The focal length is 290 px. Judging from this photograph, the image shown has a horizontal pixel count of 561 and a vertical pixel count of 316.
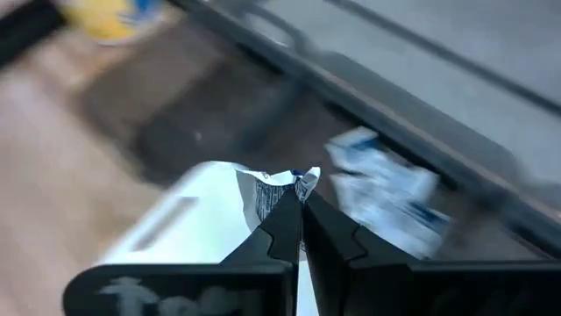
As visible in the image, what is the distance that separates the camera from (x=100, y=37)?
0.372 m

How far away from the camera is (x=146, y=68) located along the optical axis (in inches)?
14.42

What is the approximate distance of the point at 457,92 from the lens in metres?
0.348

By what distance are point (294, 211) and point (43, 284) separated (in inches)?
12.07

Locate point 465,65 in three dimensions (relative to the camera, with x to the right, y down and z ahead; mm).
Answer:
(248, -121, 370)

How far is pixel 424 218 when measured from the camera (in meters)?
0.277

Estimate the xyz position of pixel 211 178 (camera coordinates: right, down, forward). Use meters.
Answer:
(-0.051, 0.016, 0.224)

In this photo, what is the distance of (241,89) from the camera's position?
353 mm

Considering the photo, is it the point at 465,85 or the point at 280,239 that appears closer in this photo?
the point at 280,239

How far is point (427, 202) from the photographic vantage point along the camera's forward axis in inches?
11.26

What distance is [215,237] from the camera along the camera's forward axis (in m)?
0.238

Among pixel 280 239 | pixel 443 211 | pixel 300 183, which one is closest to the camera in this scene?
pixel 280 239

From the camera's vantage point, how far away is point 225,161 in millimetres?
313

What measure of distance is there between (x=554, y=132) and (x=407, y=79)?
0.566 ft

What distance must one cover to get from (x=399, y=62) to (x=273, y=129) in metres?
0.192

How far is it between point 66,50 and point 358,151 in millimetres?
409

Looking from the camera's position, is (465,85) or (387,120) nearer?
(387,120)
